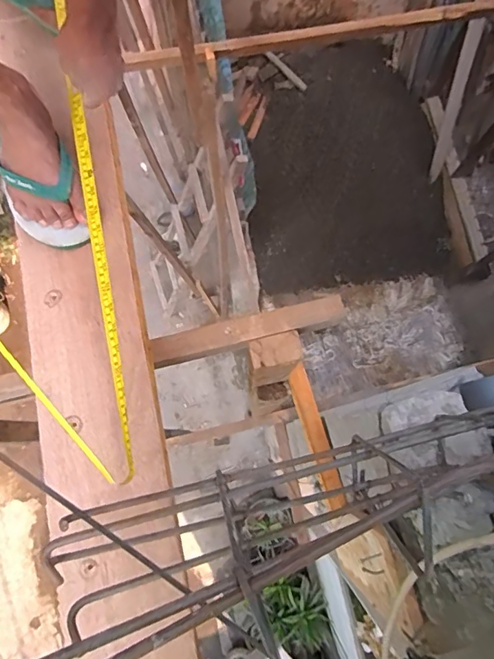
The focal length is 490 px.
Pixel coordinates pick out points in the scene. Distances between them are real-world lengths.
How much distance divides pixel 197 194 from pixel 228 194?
865 millimetres

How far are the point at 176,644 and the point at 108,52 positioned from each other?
0.698 meters

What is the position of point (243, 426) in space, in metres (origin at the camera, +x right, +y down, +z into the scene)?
(-0.011, 0.358, 1.802)

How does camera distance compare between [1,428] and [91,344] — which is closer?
[91,344]

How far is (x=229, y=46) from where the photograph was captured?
209.0 centimetres

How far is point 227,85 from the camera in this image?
2527mm

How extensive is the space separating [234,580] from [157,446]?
1.014ft

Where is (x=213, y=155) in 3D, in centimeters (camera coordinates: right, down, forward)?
(-12.7, -66.3, 185.6)

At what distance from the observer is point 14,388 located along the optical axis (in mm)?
701

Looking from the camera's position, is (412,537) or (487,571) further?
(412,537)

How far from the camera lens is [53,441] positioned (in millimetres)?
615

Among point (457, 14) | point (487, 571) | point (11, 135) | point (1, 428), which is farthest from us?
point (457, 14)

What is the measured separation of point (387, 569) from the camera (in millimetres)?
723

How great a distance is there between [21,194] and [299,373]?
1.954 ft

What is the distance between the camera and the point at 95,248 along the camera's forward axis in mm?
589

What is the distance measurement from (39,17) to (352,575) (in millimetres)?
1115

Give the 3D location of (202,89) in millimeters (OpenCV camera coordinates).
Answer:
(-138, -746, 1508)

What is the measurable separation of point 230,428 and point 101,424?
1232mm

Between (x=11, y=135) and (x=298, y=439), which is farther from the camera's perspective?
(x=298, y=439)

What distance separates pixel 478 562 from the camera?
0.542m

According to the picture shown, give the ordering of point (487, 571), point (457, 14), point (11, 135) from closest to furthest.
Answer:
point (487, 571)
point (11, 135)
point (457, 14)

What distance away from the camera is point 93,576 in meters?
0.586

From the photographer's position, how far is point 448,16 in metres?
2.188
